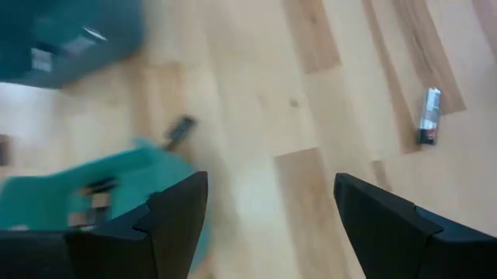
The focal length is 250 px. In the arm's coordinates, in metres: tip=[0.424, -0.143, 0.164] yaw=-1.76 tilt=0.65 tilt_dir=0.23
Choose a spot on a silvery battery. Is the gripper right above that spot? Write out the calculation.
Silvery battery: pixel (430, 115)
Spot straight below the gripper: (306, 196)
Error right in the picture ≈ 0.113 m
Error up in the picture ≈ 0.069 m
Picture right, in the arm's axes = (cos(yaw), sin(yaw)) = (cos(-1.76), sin(-1.76)) = (-0.188, -0.982)
Picture up, in the arm's axes = (-sin(yaw), cos(yaw)) = (0.982, -0.188)
Move = error right · picture right + error up · picture up = 0.113 · (-0.188, -0.982) + 0.069 · (0.982, -0.188) = (0.047, -0.124) m
Target = tip + move = (0.424, -0.143) + (0.047, -0.124) = (0.471, -0.267) m
Distance to move = √(0.047² + (-0.124)²) = 0.133 m
Lined up (within 0.02 m)? 0.133 ≥ 0.02, so no
